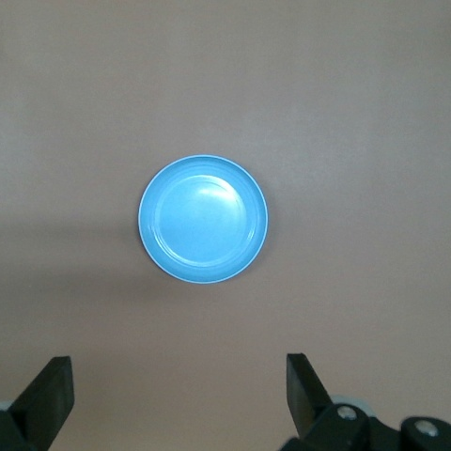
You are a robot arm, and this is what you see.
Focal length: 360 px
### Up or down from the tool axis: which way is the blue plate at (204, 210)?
up

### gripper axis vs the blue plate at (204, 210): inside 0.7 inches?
nope

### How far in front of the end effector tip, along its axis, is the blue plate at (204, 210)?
about 16.4 inches

